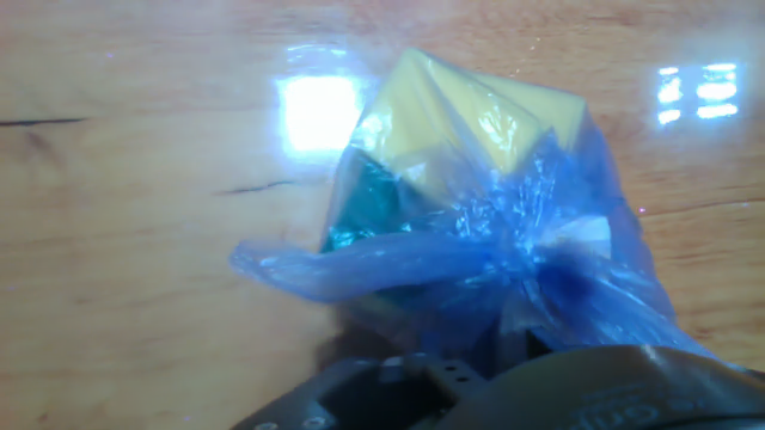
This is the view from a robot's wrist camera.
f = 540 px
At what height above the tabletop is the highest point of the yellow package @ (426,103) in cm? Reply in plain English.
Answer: Its top is 10.0 cm up.
